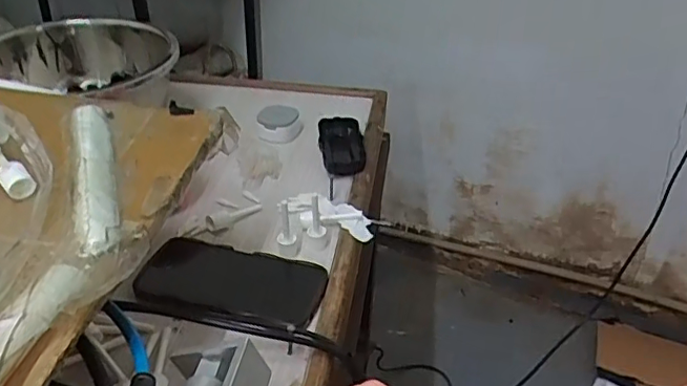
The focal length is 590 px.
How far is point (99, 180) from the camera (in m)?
0.407
